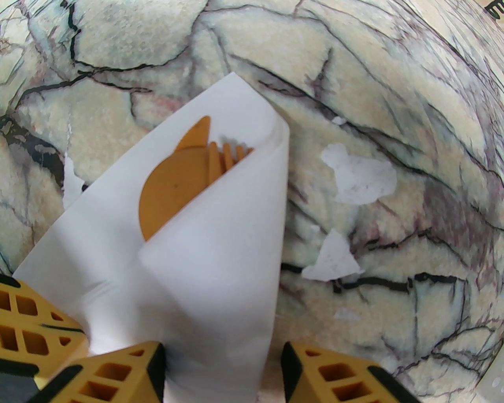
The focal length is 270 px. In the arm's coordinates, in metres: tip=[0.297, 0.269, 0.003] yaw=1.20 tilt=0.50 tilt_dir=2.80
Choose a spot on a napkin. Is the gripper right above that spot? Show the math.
Napkin: at (197, 289)
Spot straight below the gripper: (233, 335)
Gap right in the image ≈ -0.013 m
Gap up in the image ≈ 0.019 m
Image right, in the arm's axes = (cos(yaw), sin(yaw)) = (cos(1.20), sin(1.20)) = (0.362, 0.932)
Image up, in the arm's axes = (-sin(yaw), cos(yaw)) = (-0.932, 0.362)
Move = gap right × image right + gap up × image up = -0.013 × (0.362, 0.932) + 0.019 × (-0.932, 0.362) = (-0.022, -0.005) m
Goal = tip + move = (0.297, 0.269) + (-0.022, -0.005) = (0.275, 0.264) m
Length of the move = √((-0.022)² + (-0.005)²) = 0.023 m
Lined up (within 0.02 m)? 0.023 ≥ 0.02, so no
